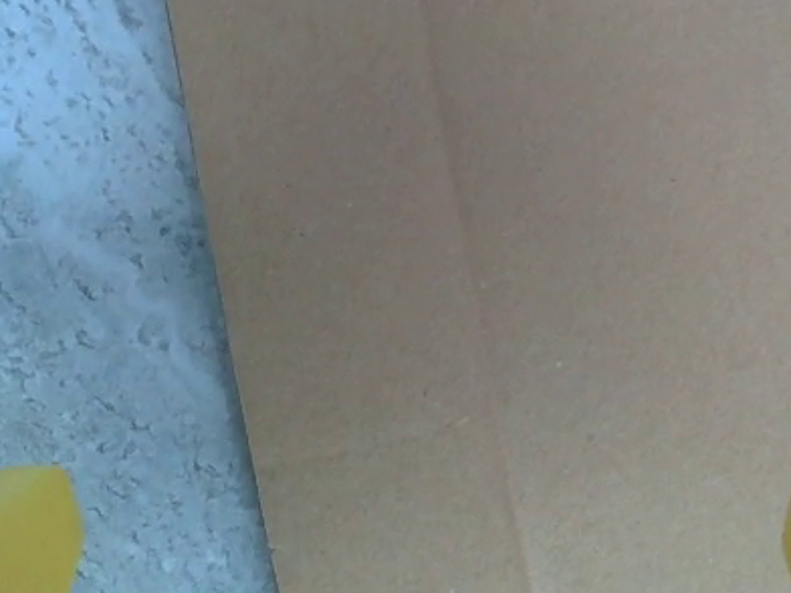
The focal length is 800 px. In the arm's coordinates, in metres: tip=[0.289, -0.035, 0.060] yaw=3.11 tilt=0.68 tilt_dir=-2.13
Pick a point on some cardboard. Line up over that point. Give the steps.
Cardboard: pixel (618, 61)
Spot straight below the gripper: (328, 449)
Gap right in the picture ≈ 0.061 m
Gap up in the picture ≈ 0.075 m
Picture right, in the arm's axes = (cos(yaw), sin(yaw)) = (cos(3.11), sin(3.11)) = (-1.000, 0.032)
Picture up, in the arm's axes = (-sin(yaw), cos(yaw)) = (-0.032, -1.000)
Move = gap right × picture right + gap up × picture up = 0.061 × (-1.000, 0.032) + 0.075 × (-0.032, -1.000) = (-0.063, -0.073) m
Goal = tip + move = (0.289, -0.035) + (-0.063, -0.073) = (0.226, -0.108) m
Distance to move = √((-0.063)² + (-0.073)²) = 0.096 m
Lined up already (within 0.02 m)? 0.096 ≥ 0.02, so no
